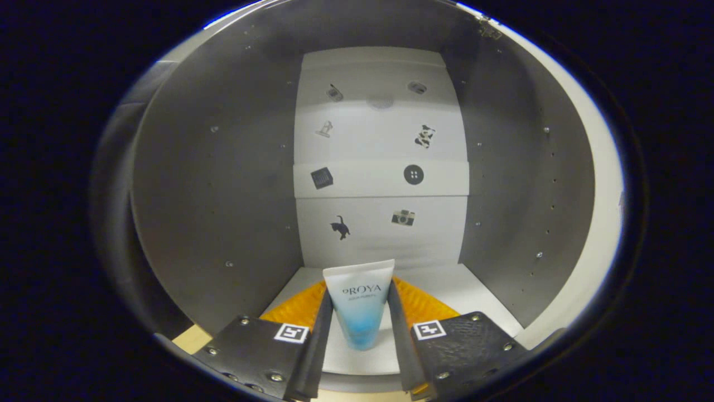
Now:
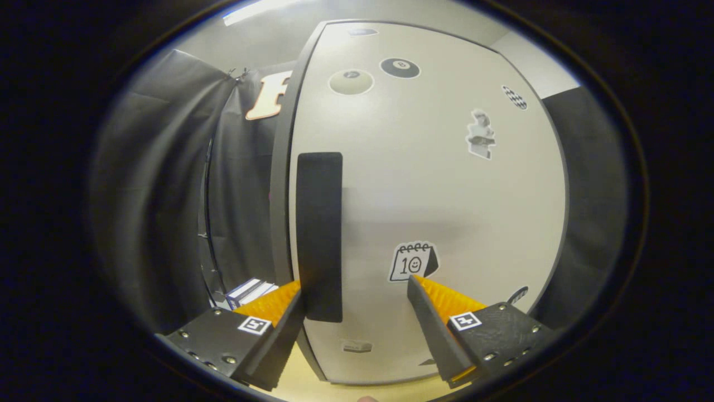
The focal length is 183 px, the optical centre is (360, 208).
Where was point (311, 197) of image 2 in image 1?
moved
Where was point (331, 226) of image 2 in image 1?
moved
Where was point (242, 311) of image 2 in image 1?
on the gripper
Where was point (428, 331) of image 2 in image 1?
on the gripper
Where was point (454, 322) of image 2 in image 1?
on the gripper
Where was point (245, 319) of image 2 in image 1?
on the gripper
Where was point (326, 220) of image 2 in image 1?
moved
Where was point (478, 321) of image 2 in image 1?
on the gripper
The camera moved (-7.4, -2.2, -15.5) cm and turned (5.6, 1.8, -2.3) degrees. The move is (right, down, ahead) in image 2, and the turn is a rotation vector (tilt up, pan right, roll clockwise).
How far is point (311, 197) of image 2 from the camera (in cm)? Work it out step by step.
Same point in image 1: it moved, so can't triangulate
Depth by eye ≈ 10.5 cm
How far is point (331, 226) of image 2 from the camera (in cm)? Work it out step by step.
Same point in image 1: it moved, so can't triangulate
Depth by eye ≈ 10.6 cm
